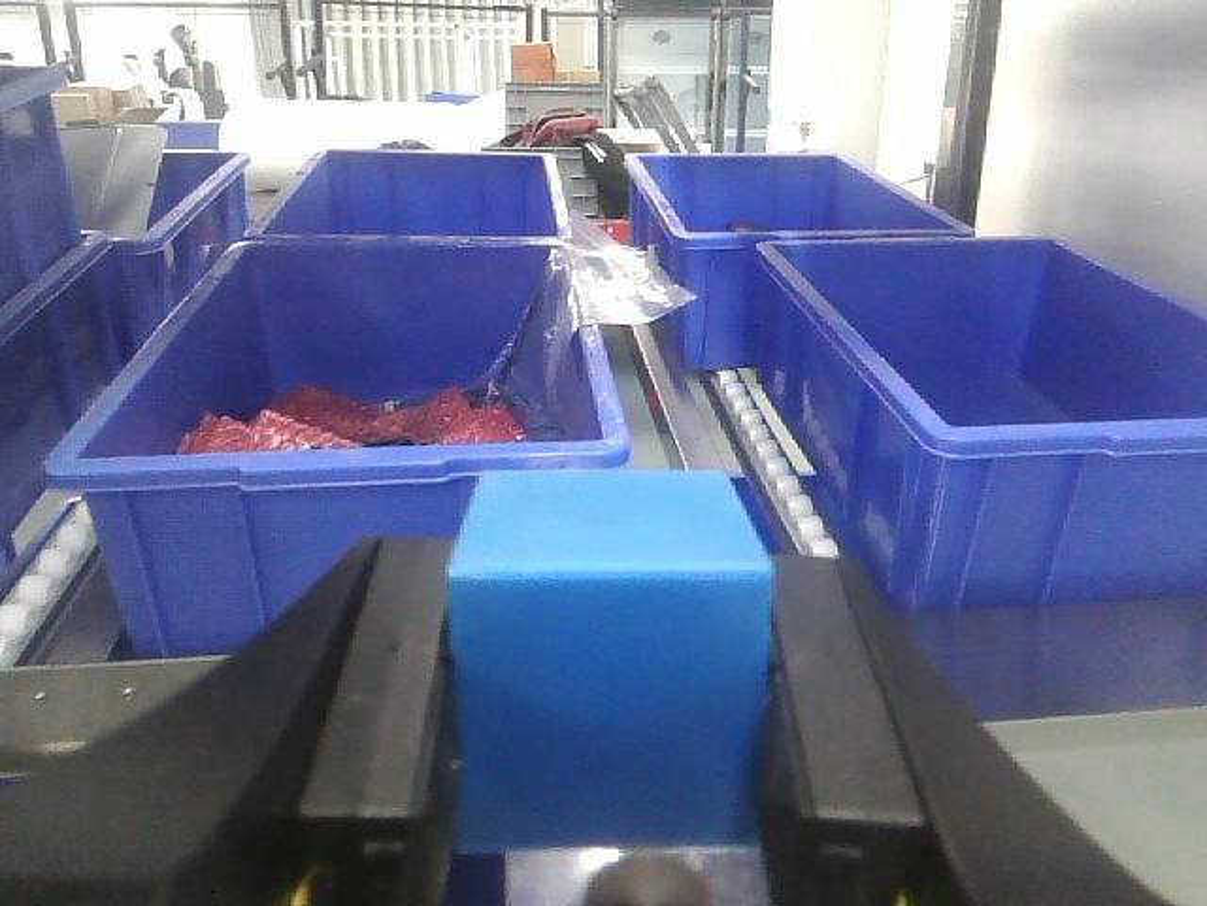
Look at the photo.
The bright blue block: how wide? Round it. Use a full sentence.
A gripper closing on the bright blue block needs an opening of about 3 cm.
